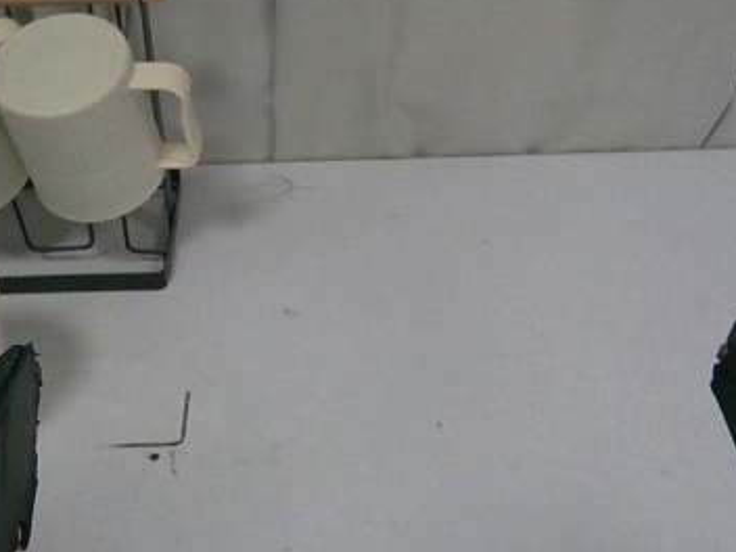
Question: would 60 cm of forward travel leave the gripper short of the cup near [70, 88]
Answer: No

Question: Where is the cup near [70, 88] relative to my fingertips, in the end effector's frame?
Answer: Move 117 mm left, 114 mm down and 318 mm forward.

